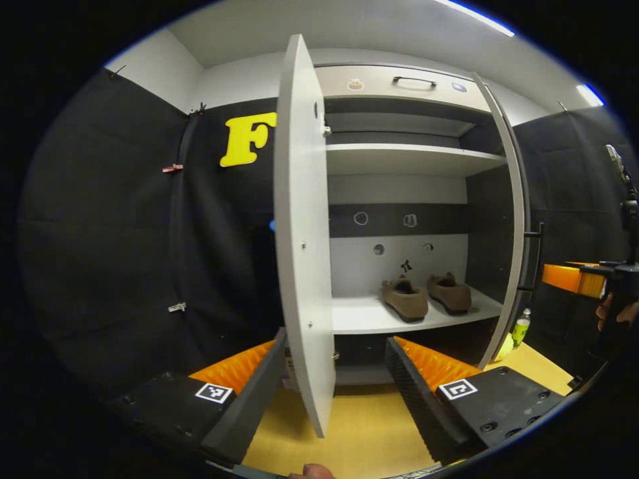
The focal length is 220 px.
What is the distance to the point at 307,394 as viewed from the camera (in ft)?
0.617

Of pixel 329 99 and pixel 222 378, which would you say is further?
pixel 329 99

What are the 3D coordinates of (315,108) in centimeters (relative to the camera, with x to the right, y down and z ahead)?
(-1.0, -24.1, 28.3)

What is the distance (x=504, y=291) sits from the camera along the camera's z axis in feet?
1.305

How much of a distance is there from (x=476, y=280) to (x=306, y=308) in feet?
2.134

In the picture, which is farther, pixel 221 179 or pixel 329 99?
pixel 221 179

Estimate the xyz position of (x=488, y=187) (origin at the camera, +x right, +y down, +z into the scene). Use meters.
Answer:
(0.506, -0.181, 0.477)

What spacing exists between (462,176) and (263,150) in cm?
87.0

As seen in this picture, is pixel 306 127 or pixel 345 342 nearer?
pixel 306 127

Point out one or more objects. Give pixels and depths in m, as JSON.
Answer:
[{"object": "shoe cabinet", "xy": [396, 159], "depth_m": 0.487}]

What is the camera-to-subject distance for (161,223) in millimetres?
754

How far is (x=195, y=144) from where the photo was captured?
0.859 metres

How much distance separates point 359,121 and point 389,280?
1.990 feet

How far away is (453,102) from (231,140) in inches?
38.01

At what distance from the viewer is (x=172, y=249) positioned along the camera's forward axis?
804 millimetres

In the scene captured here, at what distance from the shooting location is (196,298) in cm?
86.7

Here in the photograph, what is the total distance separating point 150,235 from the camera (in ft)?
2.257

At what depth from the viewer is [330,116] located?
0.523 m
